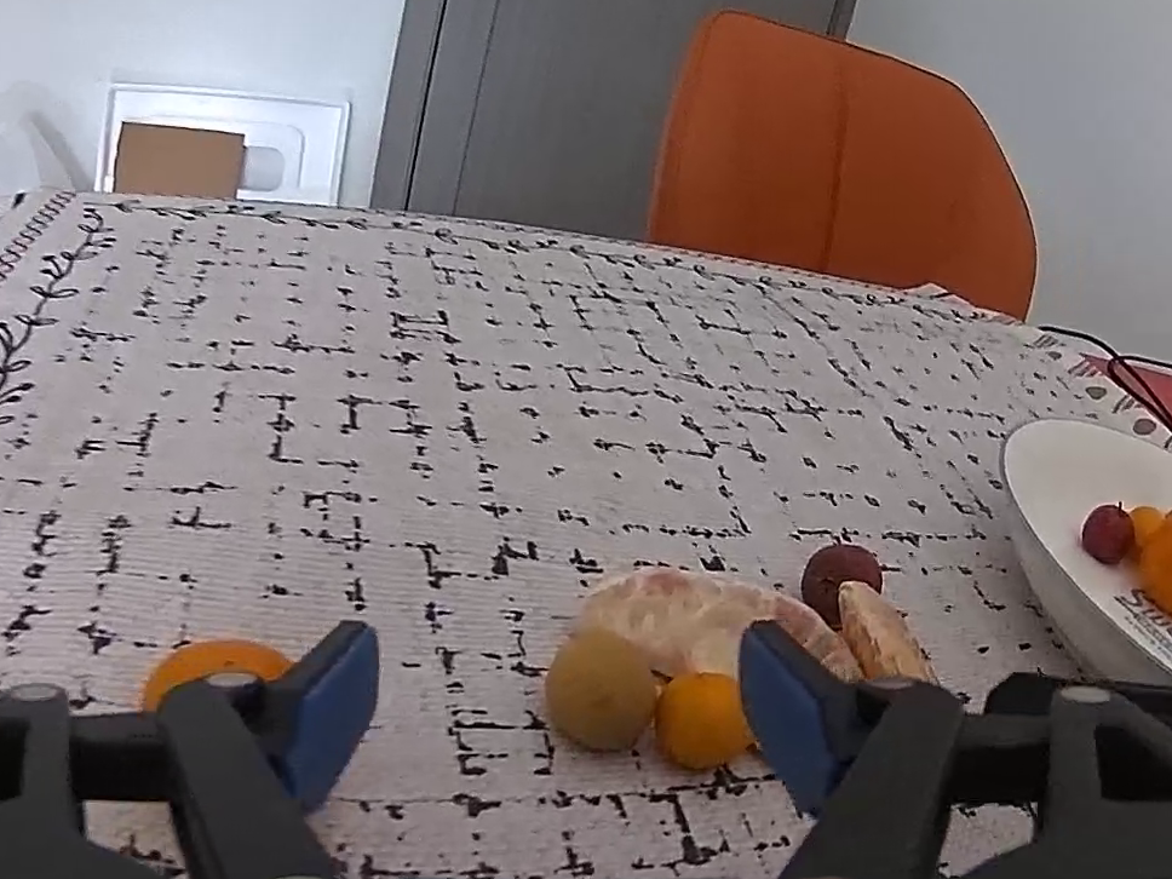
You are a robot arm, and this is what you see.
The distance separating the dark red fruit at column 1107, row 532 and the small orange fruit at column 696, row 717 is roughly 23.1 cm.
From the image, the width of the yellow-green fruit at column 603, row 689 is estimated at 2.7 cm.
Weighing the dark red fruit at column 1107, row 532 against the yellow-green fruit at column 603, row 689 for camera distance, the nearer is the yellow-green fruit.
